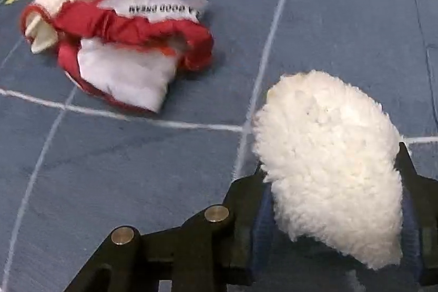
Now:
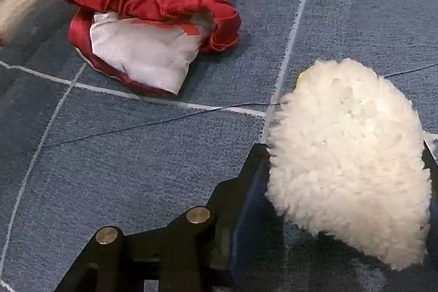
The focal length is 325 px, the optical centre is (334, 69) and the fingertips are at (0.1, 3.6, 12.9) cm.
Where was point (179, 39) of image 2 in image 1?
[158, 61]
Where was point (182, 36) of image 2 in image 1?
[160, 57]
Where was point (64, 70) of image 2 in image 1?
[56, 94]
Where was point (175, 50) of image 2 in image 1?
[155, 71]
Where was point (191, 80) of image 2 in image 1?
[171, 99]
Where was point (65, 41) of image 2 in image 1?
[55, 66]
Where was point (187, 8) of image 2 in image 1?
[164, 32]
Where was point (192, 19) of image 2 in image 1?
[168, 42]
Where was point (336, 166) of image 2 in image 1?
[306, 172]
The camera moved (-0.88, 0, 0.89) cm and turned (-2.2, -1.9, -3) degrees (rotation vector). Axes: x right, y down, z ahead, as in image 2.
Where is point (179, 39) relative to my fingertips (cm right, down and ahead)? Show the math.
Same point in image 1: (158, 61)
Lens distortion: too large to triangulate
Depth by eye ≈ 13.8 cm
Right of the camera ≈ -7.2 cm
Down from the camera ≈ -1.4 cm
Offset = (right, down, depth) - fingertips = (-7.2, -1.4, 13.8) - (0.1, 3.6, 12.9) = (-7.3, -5.0, 0.9) cm
Between the fingers? no
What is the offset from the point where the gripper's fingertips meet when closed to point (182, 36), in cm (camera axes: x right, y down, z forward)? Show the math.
Same point in image 1: (160, 57)
Lens distortion: too large to triangulate
Depth by eye ≈ 14.0 cm
Right of the camera ≈ -7.2 cm
Down from the camera ≈ -1.5 cm
Offset = (right, down, depth) - fingertips = (-7.2, -1.5, 14.0) - (0.1, 3.6, 12.9) = (-7.3, -5.1, 1.1) cm
Between the fingers? no
